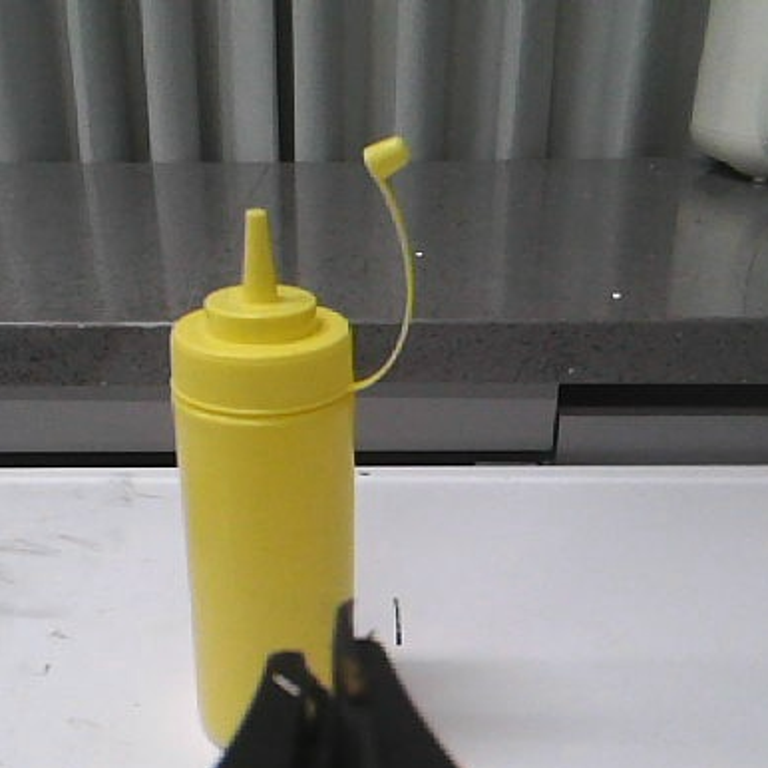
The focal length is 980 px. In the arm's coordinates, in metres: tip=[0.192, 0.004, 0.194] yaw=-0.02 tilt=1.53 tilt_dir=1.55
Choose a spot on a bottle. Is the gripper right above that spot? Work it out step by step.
Bottle: pixel (261, 526)
Where the gripper would land: below the picture
Error right in the picture: about -0.024 m
Error up in the picture: about 0.193 m
Picture right, in the arm's axes = (cos(yaw), sin(yaw)) = (cos(-0.02), sin(-0.02)) = (1.000, -0.020)
Picture up, in the arm's axes = (-sin(yaw), cos(yaw)) = (0.020, 1.000)
Move = error right * picture right + error up * picture up = -0.024 * (1.000, -0.020) + 0.193 * (0.020, 1.000) = (-0.020, 0.193) m
Target = tip + move = (0.192, 0.004) + (-0.020, 0.193) = (0.172, 0.197) m
Distance to move = sqrt((-0.020)^2 + 0.193^2) = 0.194 m
Lined up (within 0.02 m)? 0.194 >= 0.02, so no
